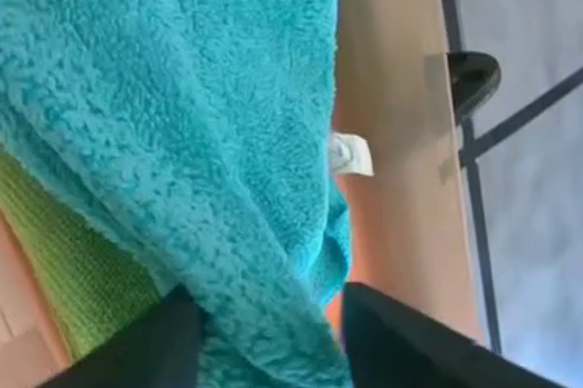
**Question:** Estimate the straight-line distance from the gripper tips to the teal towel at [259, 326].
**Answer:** approx. 15 mm

